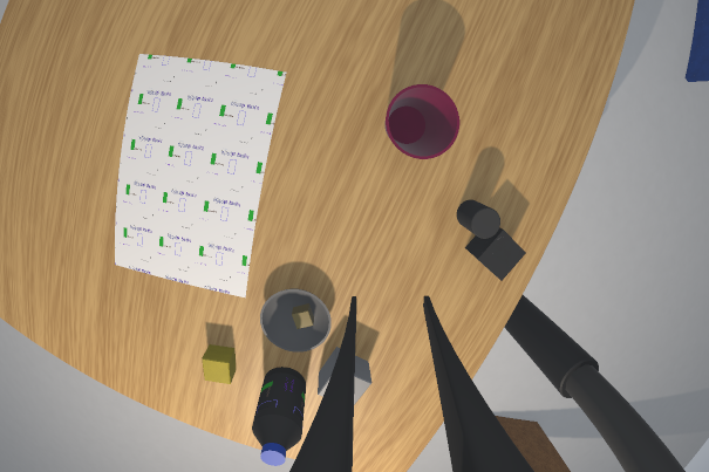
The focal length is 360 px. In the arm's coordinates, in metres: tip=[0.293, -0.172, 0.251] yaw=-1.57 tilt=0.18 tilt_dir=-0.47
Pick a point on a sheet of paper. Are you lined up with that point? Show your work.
Sheet of paper: at (193, 169)
Spot straight below the gripper: (360, 211)
Gap right in the image ≈ -0.212 m
Gap up in the image ≈ 0.060 m
Image right, in the arm's axes = (cos(yaw), sin(yaw)) = (cos(-1.57), sin(-1.57)) = (0.001, -1.000)
Image up, in the arm's axes = (-sin(yaw), cos(yaw)) = (1.000, 0.001)
Move = gap right × image right + gap up × image up = -0.212 × (0.001, -1.000) + 0.060 × (1.000, 0.001) = (0.060, 0.212) m
New position = tip + move = (0.293, -0.172) + (0.060, 0.212) = (0.353, 0.040) m
Distance to move = √(0.060² + 0.212²) = 0.220 m
Lined up (within 0.02 m)? 0.220 ≥ 0.02, so no
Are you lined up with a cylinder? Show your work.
Cylinder: at (478, 218)
Spot straight below the gripper: (360, 211)
Gap right in the image ≈ 0.133 m
Gap up in the image ≈ 0.002 m
Image right, in the arm's axes = (cos(yaw), sin(yaw)) = (cos(-1.57), sin(-1.57)) = (0.001, -1.000)
Image up, in the arm's axes = (-sin(yaw), cos(yaw)) = (1.000, 0.001)
Move = gap right × image right + gap up × image up = 0.133 × (0.001, -1.000) + 0.002 × (1.000, 0.001) = (0.002, -0.133) m
New position = tip + move = (0.293, -0.172) + (0.002, -0.133) = (0.295, -0.305) m
Distance to move = √(0.002² + (-0.133)²) = 0.133 m
Lined up (within 0.02 m)? 0.133 ≥ 0.02, so no
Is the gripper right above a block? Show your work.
Block: at (302, 316)
Spot straight below the gripper: (360, 211)
Gap right in the image ≈ -0.077 m
Gap up in the image ≈ -0.130 m
Image right, in the arm's axes = (cos(yaw), sin(yaw)) = (cos(-1.57), sin(-1.57)) = (0.001, -1.000)
Image up, in the arm's axes = (-sin(yaw), cos(yaw)) = (1.000, 0.001)
Move = gap right × image right + gap up × image up = -0.077 × (0.001, -1.000) + (-0.130) × (1.000, 0.001) = (-0.130, 0.077) m
New position = tip + move = (0.293, -0.172) + (-0.130, 0.077) = (0.163, -0.095) m
Distance to move = √((-0.130)² + 0.077²) = 0.151 m
Lined up (within 0.02 m)? 0.151 ≥ 0.02, so no
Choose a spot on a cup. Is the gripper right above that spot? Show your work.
Cup: at (422, 121)
Spot straight below the gripper: (360, 211)
Gap right in the image ≈ 0.076 m
Gap up in the image ≈ 0.113 m
Image right, in the arm's axes = (cos(yaw), sin(yaw)) = (cos(-1.57), sin(-1.57)) = (0.001, -1.000)
Image up, in the arm's axes = (-sin(yaw), cos(yaw)) = (1.000, 0.001)
Move = gap right × image right + gap up × image up = 0.076 × (0.001, -1.000) + 0.113 × (1.000, 0.001) = (0.113, -0.076) m
New position = tip + move = (0.293, -0.172) + (0.113, -0.076) = (0.406, -0.248) m
Distance to move = √(0.113² + (-0.076)²) = 0.136 m
Lined up (within 0.02 m)? 0.136 ≥ 0.02, so no
